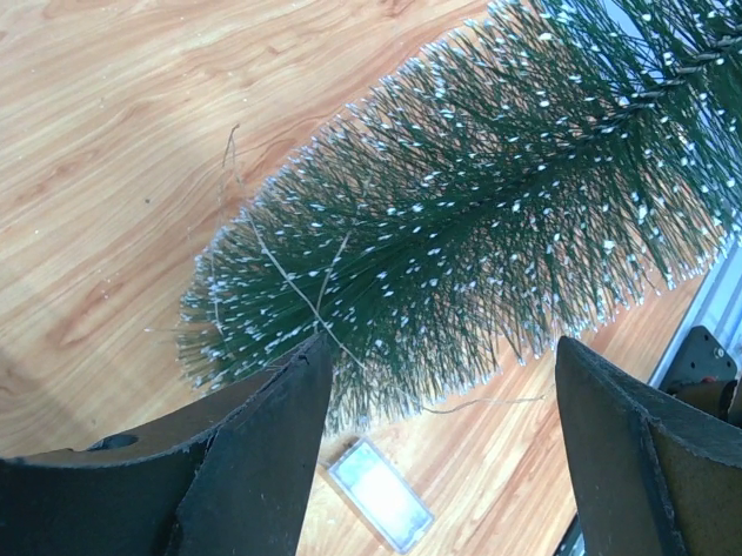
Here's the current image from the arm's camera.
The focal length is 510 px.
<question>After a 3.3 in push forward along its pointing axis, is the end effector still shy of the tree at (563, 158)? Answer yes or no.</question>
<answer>no</answer>
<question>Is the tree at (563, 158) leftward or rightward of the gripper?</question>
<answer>right</answer>
